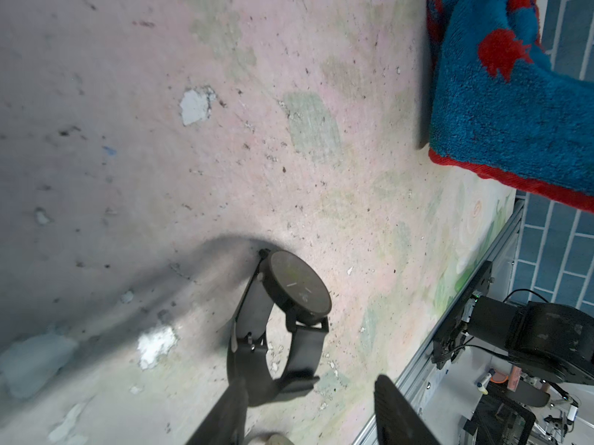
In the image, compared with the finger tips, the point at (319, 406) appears lower.
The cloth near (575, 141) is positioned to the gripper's right.
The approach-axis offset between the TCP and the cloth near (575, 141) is 8.8 centimeters.
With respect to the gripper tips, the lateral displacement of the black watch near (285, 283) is 1.2 centimeters left.
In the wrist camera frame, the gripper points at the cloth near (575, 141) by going up.
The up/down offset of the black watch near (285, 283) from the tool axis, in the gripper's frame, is 2.0 centimeters up.
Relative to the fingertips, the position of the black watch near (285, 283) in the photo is higher.
